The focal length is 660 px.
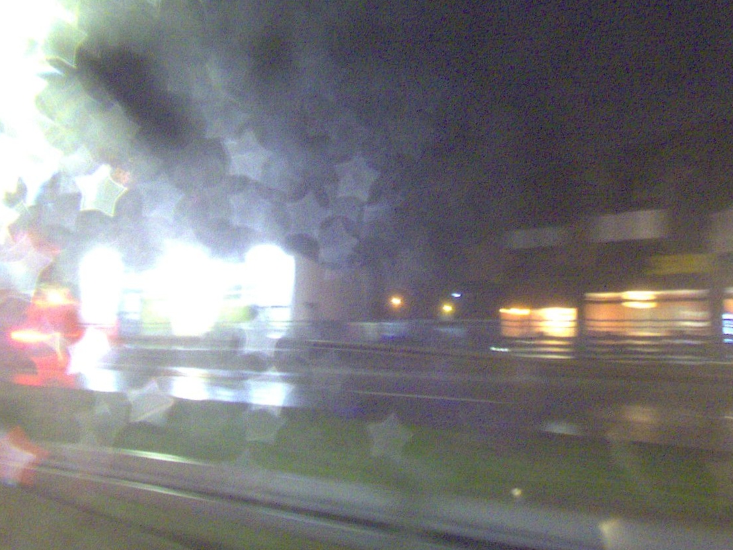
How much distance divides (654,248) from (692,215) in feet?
5.18

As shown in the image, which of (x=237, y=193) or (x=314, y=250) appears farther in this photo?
(x=314, y=250)

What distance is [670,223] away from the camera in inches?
985

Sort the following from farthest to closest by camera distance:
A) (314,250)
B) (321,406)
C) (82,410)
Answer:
(314,250), (321,406), (82,410)

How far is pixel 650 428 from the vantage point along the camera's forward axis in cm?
869

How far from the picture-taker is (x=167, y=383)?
15083 mm

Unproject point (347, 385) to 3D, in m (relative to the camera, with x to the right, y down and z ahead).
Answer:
(-0.43, 2.40, 14.59)

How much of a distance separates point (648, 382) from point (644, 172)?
14.1 metres

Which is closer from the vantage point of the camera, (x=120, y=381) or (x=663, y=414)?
(x=663, y=414)

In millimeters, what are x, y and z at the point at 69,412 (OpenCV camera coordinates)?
(-4541, 2025, 9566)

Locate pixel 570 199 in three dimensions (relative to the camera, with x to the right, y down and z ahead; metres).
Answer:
(7.77, -2.80, 26.56)

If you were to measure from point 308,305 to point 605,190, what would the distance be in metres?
18.2

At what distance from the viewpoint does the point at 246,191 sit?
64.8 ft

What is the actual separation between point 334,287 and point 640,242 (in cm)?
2055

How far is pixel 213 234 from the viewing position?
21320 mm

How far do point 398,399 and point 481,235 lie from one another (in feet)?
55.4

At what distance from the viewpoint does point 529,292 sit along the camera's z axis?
26942 mm

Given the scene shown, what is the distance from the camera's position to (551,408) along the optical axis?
1096 centimetres

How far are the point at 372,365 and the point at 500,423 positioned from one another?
8.20m

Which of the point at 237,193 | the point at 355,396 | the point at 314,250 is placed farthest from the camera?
the point at 314,250

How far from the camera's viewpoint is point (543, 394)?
12.6 metres

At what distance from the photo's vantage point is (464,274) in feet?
92.3

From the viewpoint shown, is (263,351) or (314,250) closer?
(263,351)
